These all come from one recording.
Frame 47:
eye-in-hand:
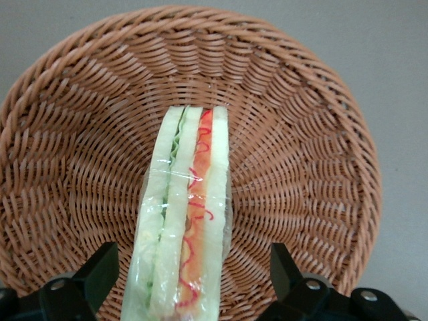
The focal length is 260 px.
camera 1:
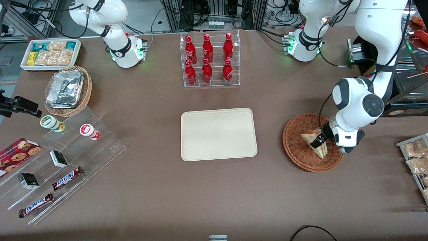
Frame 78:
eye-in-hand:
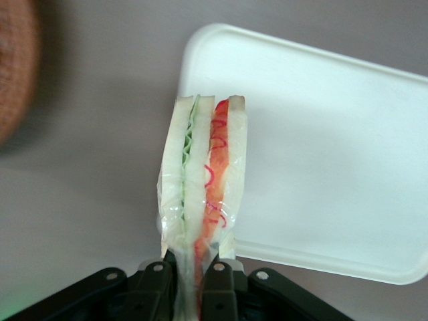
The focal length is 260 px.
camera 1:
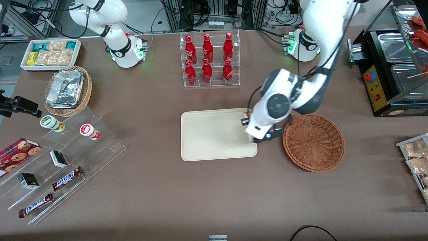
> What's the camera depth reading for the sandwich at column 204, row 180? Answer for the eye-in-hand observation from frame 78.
About 127 millimetres
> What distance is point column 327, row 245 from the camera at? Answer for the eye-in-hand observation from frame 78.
About 352 millimetres
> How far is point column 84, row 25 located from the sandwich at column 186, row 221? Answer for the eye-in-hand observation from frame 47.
About 180 millimetres
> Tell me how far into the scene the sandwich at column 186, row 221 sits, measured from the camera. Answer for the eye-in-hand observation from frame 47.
About 146 millimetres
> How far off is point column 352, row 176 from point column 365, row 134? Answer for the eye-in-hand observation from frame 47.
About 33 millimetres
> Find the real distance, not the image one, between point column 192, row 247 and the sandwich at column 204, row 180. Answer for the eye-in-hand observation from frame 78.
About 33 millimetres
